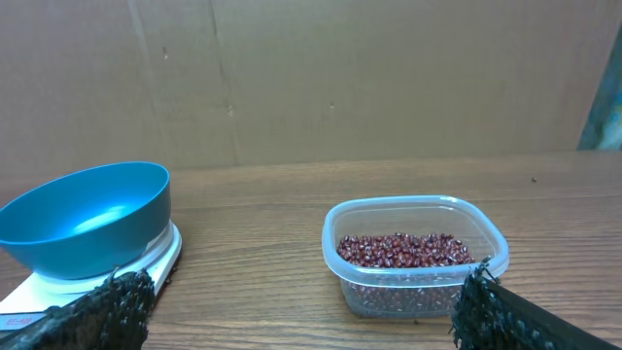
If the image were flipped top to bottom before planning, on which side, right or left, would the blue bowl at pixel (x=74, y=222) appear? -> left
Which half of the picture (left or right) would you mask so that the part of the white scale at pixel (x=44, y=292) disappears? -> left
